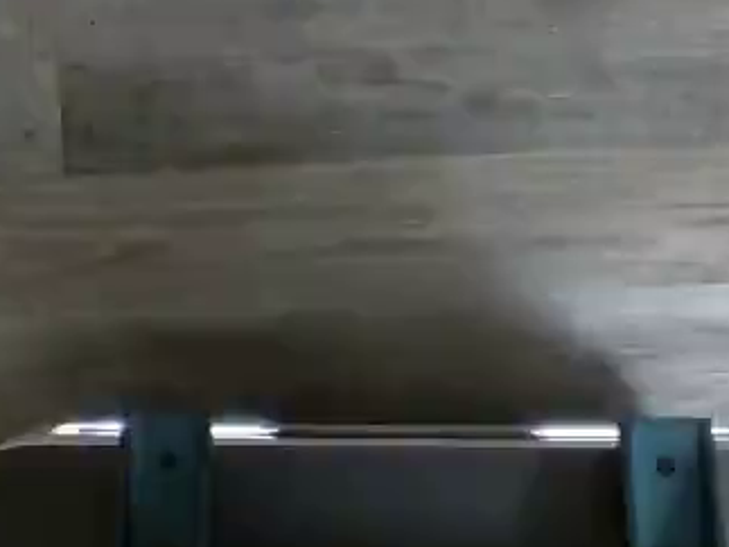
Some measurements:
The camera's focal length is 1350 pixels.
### Is pixel (x=450, y=53) at a shallower depth than the dark teal-bracketed mount at (x=165, y=521)? (Y/N)
N

### Check: pixel (x=619, y=475) nearer than 130 centimetres to camera? (Y/N)
Y

### Length of the straight line joining the dark teal-bracketed mount at (x=165, y=521) and pixel (x=224, y=378) (cm)? Roughly is fine. Don't use digits.
thirty-six centimetres

